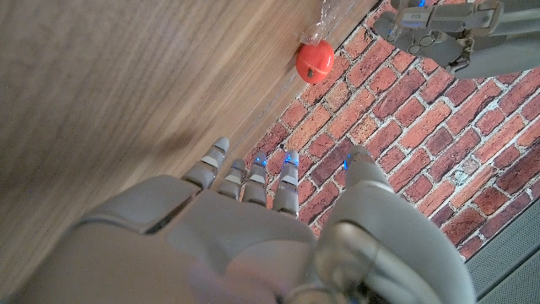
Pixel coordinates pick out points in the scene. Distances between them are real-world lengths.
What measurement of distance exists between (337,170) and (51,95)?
674 millimetres

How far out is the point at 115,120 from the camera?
0.346 feet

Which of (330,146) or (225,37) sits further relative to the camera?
(330,146)

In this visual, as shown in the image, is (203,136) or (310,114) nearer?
(203,136)

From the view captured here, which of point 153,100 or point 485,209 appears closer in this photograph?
point 153,100

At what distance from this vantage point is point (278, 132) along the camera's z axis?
2.175 feet

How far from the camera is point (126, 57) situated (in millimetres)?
86

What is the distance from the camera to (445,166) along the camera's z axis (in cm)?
64.5

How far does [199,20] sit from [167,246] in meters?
0.107

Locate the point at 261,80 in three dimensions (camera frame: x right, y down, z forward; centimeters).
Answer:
(-1.5, -9.7, 25.2)

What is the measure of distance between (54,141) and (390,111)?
750mm

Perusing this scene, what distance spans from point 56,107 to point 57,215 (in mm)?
87

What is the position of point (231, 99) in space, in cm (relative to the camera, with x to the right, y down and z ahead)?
(-4.8, -6.3, 21.6)

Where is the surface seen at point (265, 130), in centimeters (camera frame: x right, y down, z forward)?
(-2.6, -8.4, 61.0)

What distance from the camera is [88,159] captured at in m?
0.110

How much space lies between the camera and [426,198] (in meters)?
0.662

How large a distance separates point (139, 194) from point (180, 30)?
8.1cm

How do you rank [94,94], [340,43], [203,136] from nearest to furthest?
[94,94] < [203,136] < [340,43]

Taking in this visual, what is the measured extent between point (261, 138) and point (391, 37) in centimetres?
48.1

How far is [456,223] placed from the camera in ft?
2.193

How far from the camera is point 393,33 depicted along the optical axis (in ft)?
0.749

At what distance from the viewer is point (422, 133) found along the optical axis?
0.635m

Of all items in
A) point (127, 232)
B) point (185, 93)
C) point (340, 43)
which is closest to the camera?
point (127, 232)
